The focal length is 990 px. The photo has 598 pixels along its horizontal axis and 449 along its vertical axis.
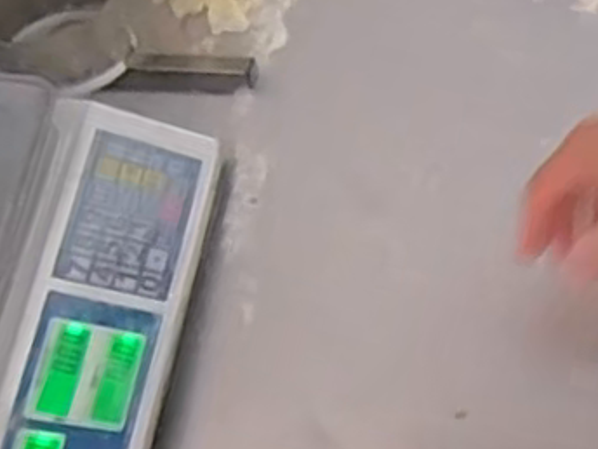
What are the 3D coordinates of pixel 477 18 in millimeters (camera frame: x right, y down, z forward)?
(141, -166, 786)

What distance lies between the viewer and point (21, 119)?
29.58 inches

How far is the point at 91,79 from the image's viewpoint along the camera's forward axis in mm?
818

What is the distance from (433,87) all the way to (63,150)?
0.27m

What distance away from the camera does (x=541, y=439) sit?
0.70 metres

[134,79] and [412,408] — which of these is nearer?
[412,408]

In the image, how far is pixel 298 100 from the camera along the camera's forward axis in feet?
2.71

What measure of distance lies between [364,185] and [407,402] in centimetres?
17.0

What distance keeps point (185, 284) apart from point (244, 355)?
67mm

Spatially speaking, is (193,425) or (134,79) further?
(134,79)

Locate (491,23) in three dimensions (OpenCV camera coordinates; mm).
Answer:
(151, -161, 780)

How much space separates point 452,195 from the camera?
2.504ft

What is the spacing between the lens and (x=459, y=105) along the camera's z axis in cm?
77.2

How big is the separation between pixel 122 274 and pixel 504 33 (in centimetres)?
33.5

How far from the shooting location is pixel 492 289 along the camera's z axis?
73.5 centimetres

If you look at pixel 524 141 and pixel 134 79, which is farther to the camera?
pixel 134 79

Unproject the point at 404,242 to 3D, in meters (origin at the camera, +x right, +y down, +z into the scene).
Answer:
(0.080, 0.014, 0.764)

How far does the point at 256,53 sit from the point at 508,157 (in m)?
0.24

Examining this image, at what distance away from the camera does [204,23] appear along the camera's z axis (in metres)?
0.86

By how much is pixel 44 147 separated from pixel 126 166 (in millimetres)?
54

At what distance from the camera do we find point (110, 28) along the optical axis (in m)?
0.85
